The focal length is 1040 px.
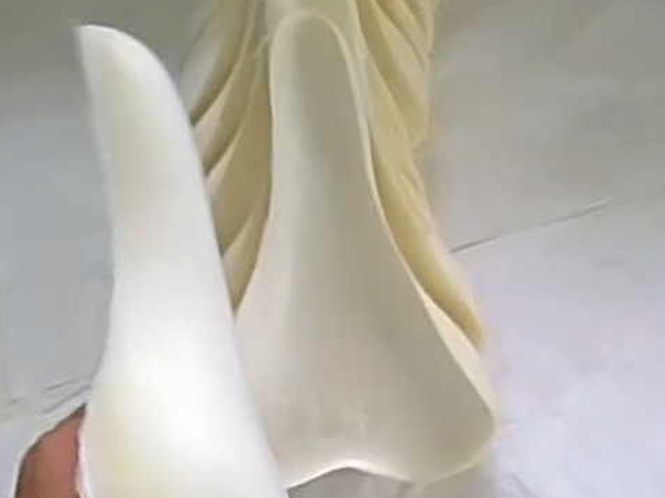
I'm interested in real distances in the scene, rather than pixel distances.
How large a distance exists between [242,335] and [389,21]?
0.751ft

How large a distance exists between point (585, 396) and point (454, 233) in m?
0.134

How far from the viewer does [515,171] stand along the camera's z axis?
0.713m

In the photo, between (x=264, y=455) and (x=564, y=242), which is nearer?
(x=264, y=455)

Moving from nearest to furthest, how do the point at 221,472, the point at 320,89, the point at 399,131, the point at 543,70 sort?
the point at 221,472, the point at 320,89, the point at 399,131, the point at 543,70

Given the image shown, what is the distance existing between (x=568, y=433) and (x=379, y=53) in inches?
10.23

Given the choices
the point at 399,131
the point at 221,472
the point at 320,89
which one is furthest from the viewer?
the point at 399,131

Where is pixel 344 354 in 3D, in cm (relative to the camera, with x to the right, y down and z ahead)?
(0.7, 6.0, 59.0)

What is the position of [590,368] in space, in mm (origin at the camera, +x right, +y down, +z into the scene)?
(163, 75, 652)

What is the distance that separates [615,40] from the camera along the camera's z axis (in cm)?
77.8

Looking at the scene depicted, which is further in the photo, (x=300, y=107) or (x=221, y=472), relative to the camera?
(x=300, y=107)

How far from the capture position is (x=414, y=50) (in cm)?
68.1

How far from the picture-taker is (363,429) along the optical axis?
598 mm

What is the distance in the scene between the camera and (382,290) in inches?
22.37

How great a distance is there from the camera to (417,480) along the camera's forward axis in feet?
1.984

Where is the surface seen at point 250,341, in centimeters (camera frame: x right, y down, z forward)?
(-4.5, 5.1, 57.2)

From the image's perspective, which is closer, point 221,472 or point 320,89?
point 221,472

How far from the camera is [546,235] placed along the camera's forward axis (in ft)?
2.259

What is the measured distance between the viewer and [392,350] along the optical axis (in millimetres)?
579

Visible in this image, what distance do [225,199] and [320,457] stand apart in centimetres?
15.8

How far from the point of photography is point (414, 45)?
2.244 ft

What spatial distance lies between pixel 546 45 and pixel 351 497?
0.372 meters

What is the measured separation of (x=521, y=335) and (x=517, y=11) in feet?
0.895
